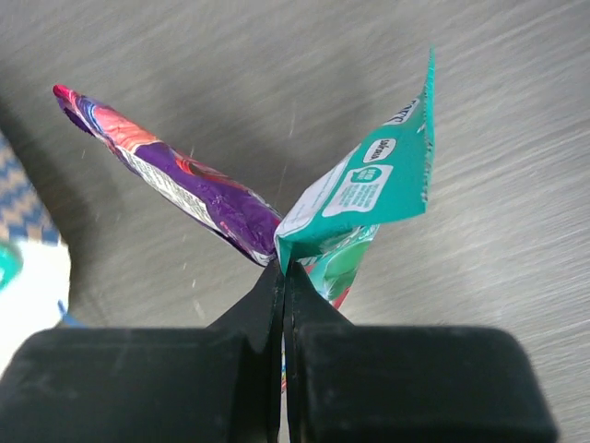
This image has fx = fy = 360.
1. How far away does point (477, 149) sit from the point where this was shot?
Point (477, 149) sits about 0.274 meters away.
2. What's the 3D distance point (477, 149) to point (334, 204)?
Best guess: 0.208 meters.
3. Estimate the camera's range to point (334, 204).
About 0.119 meters from the camera.
